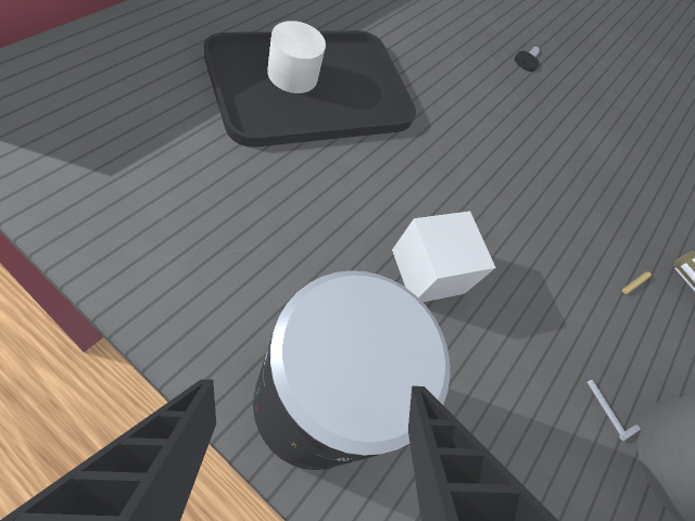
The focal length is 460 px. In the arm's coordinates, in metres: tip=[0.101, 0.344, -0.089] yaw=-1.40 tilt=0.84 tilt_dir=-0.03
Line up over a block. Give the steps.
Block: pixel (442, 256)
Where the gripper would land, going straight down: (307, 410)
Gap right in the picture ≈ 0.090 m
Gap up in the picture ≈ 0.111 m
Picture right, in the arm's axes = (cos(yaw), sin(yaw)) = (cos(-1.40), sin(-1.40)) = (0.170, -0.985)
Picture up, in the arm's axes = (-sin(yaw), cos(yaw)) = (0.985, 0.170)
Move = gap right · picture right + gap up · picture up = 0.090 · (0.170, -0.985) + 0.111 · (0.985, 0.170) = (0.125, -0.070) m
Goal = tip + move = (0.101, 0.344) + (0.125, -0.070) = (0.226, 0.274) m
Distance to move = √(0.125² + (-0.070)²) = 0.143 m
Already lined up (within 0.02 m)? 0.143 ≥ 0.02, so no
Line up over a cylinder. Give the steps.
Cylinder: pixel (295, 56)
Where the gripper would land, going straight down: (307, 410)
Gap right in the picture ≈ -0.016 m
Gap up in the picture ≈ 0.271 m
Picture right, in the arm's axes = (cos(yaw), sin(yaw)) = (cos(-1.40), sin(-1.40)) = (0.170, -0.985)
Picture up, in the arm's axes = (-sin(yaw), cos(yaw)) = (0.985, 0.170)
Move = gap right · picture right + gap up · picture up = -0.016 · (0.170, -0.985) + 0.271 · (0.985, 0.170) = (0.264, 0.062) m
Goal = tip + move = (0.101, 0.344) + (0.264, 0.062) = (0.365, 0.406) m
Distance to move = √(0.264² + 0.062²) = 0.271 m
Already lined up (within 0.02 m)? 0.271 ≥ 0.02, so no
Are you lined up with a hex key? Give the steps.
Hex key: pixel (610, 415)
Where the gripper would land, going straight down: (307, 410)
Gap right in the picture ≈ 0.228 m
Gap up in the picture ≈ 0.031 m
Picture right, in the arm's axes = (cos(yaw), sin(yaw)) = (cos(-1.40), sin(-1.40)) = (0.170, -0.985)
Picture up, in the arm's axes = (-sin(yaw), cos(yaw)) = (0.985, 0.170)
Move = gap right · picture right + gap up · picture up = 0.228 · (0.170, -0.985) + 0.031 · (0.985, 0.170) = (0.069, -0.219) m
Goal = tip + move = (0.101, 0.344) + (0.069, -0.219) = (0.170, 0.125) m
Distance to move = √(0.069² + (-0.219)²) = 0.230 m
Lined up (within 0.02 m)? 0.230 ≥ 0.02, so no
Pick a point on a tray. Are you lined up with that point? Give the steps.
Tray: pixel (323, 112)
Where the gripper would land, going straight down: (307, 410)
Gap right in the picture ≈ 0.013 m
Gap up in the picture ≈ 0.256 m
Picture right, in the arm's axes = (cos(yaw), sin(yaw)) = (cos(-1.40), sin(-1.40)) = (0.170, -0.985)
Picture up, in the arm's axes = (-sin(yaw), cos(yaw)) = (0.985, 0.170)
Move = gap right · picture right + gap up · picture up = 0.013 · (0.170, -0.985) + 0.256 · (0.985, 0.170) = (0.254, 0.031) m
Goal = tip + move = (0.101, 0.344) + (0.254, 0.031) = (0.355, 0.375) m
Distance to move = √(0.254² + 0.031²) = 0.256 m
Lined up (within 0.02 m)? 0.256 ≥ 0.02, so no
